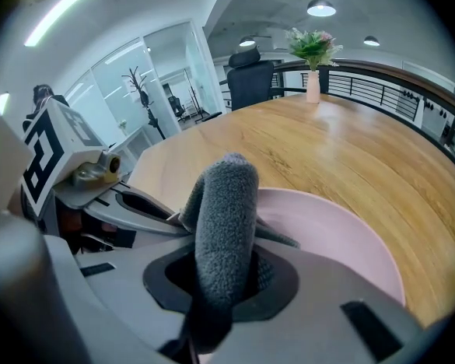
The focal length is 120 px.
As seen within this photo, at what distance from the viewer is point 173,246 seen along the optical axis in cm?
7.2

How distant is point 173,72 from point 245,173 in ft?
15.401

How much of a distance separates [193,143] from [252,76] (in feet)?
3.276

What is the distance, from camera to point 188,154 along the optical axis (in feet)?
0.934

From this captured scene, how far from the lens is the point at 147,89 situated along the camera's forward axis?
5.039 ft

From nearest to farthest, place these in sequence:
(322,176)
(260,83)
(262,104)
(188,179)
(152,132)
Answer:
(322,176) → (188,179) → (262,104) → (260,83) → (152,132)

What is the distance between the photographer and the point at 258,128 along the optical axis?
0.285 meters

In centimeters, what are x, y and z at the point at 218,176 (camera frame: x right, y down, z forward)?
(-0.6, -0.3, 7.0)

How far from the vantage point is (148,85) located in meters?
1.508

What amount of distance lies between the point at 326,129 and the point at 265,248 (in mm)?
307

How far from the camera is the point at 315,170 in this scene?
152mm

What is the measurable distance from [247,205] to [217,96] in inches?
107.29

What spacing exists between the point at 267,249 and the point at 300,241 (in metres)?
0.063

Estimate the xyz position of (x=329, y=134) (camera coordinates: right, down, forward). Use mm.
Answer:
(226, -101, 199)

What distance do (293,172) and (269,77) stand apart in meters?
1.048

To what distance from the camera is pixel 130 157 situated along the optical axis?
145.2 cm

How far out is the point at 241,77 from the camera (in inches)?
33.66

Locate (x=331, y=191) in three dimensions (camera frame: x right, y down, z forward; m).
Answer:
(0.135, 0.014, 0.123)

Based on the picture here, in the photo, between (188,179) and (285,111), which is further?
(285,111)

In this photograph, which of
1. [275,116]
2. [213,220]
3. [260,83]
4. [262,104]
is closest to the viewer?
[213,220]

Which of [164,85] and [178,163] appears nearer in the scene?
[178,163]

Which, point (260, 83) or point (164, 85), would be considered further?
point (164, 85)

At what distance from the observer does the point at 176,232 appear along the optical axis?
0.326 ft
